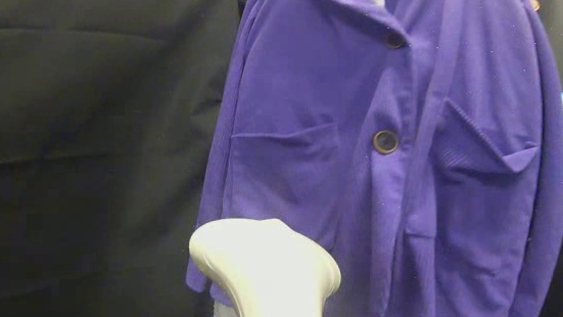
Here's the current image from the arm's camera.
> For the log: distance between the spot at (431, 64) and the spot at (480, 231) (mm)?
189 millimeters
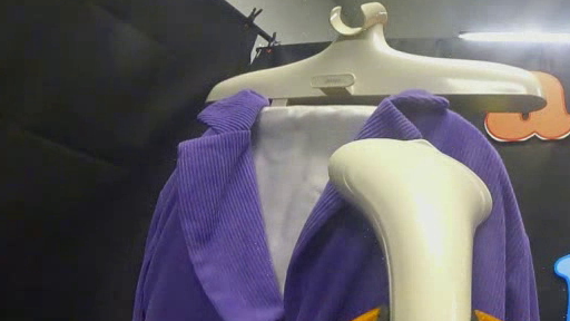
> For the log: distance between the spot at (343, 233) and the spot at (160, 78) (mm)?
908 millimeters
